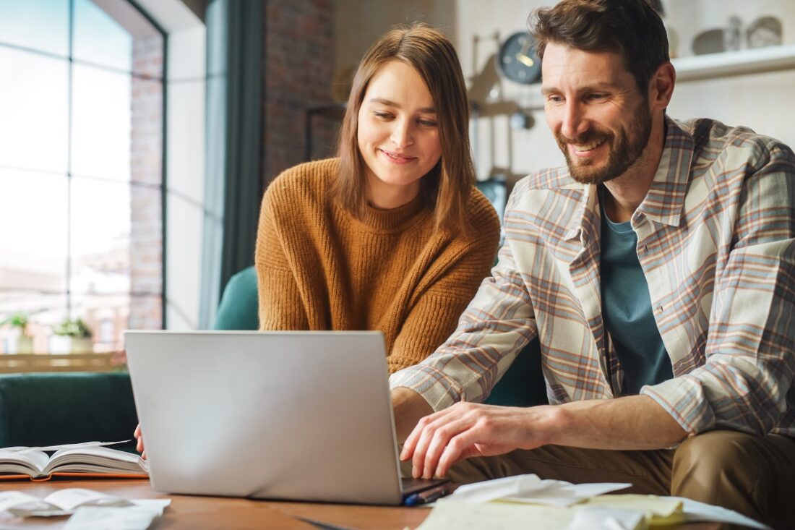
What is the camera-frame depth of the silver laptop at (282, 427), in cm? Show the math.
Opposite edges: (136, 413), (392, 413)
Actual span across the view ≈ 29.6 cm
Span in pixels = 392 - 136 = 256 px
Focal length ≈ 920 px
Depth = focal length × actual span / span in pixels = 920 × 29.6 / 256 = 106.4 cm
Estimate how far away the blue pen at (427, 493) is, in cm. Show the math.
Opposite edges: (402, 504), (452, 488)
Actual span across the view ≈ 6.2 cm
Span in pixels = √((452 - 402)² + (504 - 488)²) = 52 px
Depth = focal length × actual span / span in pixels = 920 × 6.2 / 52 = 109.7 cm
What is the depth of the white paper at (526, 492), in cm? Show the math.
Opposite edges: (444, 498), (631, 485)
Actual span across the view ≈ 21.0 cm
Span in pixels = √((631 - 444)² + (498 - 485)²) = 187 px
Depth = focal length × actual span / span in pixels = 920 × 21.0 / 187 = 103.3 cm
